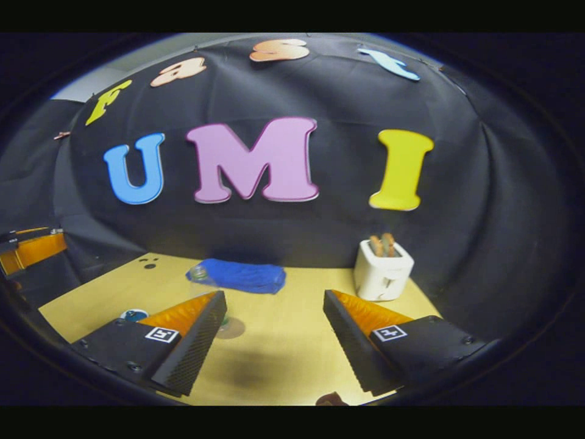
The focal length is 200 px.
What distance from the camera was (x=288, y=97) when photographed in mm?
430

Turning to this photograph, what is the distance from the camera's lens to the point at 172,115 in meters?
0.45

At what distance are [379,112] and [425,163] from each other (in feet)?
0.69

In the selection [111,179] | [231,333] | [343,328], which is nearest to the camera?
[343,328]

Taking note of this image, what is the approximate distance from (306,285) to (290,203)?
0.29 metres

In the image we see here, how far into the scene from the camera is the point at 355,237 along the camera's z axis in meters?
0.59

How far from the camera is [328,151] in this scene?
49.0cm

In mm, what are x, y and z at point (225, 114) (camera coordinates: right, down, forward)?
(-182, -344, 455)

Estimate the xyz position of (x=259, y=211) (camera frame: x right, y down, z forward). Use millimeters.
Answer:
(-100, -28, 577)

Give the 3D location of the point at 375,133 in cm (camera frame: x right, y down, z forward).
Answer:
(23.1, -26.4, 44.9)

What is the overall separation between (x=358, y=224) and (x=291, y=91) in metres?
0.48

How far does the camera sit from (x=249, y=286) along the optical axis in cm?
55.5

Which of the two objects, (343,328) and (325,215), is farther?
(325,215)

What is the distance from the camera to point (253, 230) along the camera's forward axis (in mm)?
610

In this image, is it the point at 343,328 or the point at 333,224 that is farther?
the point at 333,224

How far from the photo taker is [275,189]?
0.55m

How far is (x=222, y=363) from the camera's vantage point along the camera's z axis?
0.26 m

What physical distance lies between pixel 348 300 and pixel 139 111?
79.6 centimetres

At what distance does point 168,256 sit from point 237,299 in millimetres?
481

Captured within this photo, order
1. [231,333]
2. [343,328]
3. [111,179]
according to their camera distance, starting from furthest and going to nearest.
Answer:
[111,179], [231,333], [343,328]

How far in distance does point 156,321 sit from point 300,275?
597 millimetres

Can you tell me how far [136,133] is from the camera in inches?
17.45

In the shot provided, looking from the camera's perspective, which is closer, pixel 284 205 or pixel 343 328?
pixel 343 328
